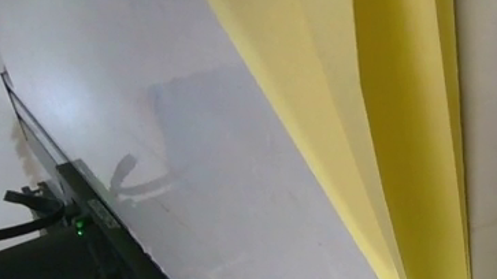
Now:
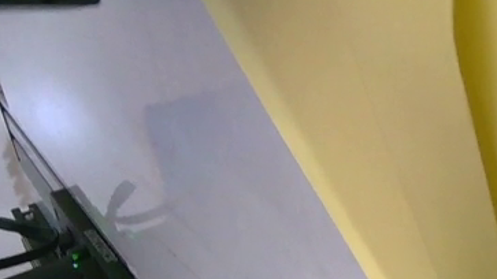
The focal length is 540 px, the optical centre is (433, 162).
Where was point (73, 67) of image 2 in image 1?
[67, 36]
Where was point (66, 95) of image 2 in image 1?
[63, 66]
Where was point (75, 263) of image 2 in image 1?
[80, 230]
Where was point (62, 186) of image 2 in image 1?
[66, 160]
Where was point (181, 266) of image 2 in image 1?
[174, 222]
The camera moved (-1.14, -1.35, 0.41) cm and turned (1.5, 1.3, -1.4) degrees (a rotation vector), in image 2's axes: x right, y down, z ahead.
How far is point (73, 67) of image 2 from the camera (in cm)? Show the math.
Match in image 1: (67, 36)
Lens distortion: too large to triangulate
Depth by eye ≈ 24.9 cm
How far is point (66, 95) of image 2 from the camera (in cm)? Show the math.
Match in image 1: (63, 66)
Lens distortion: too large to triangulate
Depth by eye ≈ 27.9 cm
